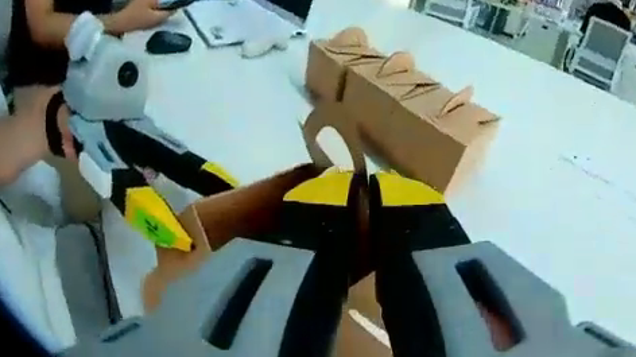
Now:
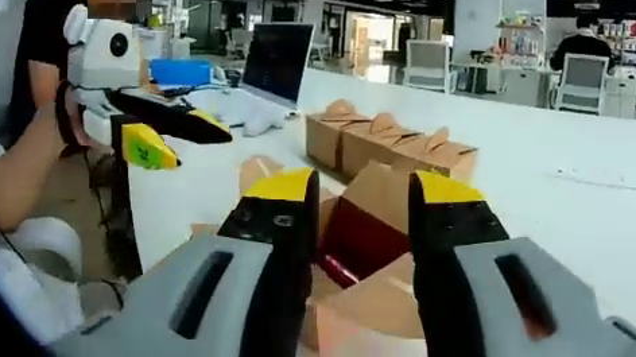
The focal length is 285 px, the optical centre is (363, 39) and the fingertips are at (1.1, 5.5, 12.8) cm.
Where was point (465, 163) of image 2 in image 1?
[484, 136]
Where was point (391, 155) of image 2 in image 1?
[398, 108]
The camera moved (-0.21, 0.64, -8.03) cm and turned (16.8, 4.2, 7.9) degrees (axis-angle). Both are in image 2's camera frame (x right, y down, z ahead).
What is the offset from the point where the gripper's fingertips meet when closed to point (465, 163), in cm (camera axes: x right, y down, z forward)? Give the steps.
Same point in image 1: (484, 136)
Lens distortion: too large to triangulate
Depth ≈ 33.4 cm
Right of the camera ≈ 13.5 cm
Down from the camera ≈ 16.4 cm
Offset = (right, down, depth) - fingertips = (13.5, 16.4, 33.4) - (1.1, 5.5, 12.8) = (12.4, 10.9, 20.6) cm
If I closed now, would that point be between the fingertips? no
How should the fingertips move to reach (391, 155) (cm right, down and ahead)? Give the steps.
Same point in image 1: (398, 108)
Lens distortion: too large to triangulate
Depth ≈ 36.7 cm
Right of the camera ≈ 3.8 cm
Down from the camera ≈ 16.0 cm
Offset = (right, down, depth) - fingertips = (3.8, 16.0, 36.7) - (1.1, 5.5, 12.8) = (2.7, 10.5, 23.9) cm
If I closed now, would that point be between the fingertips? no
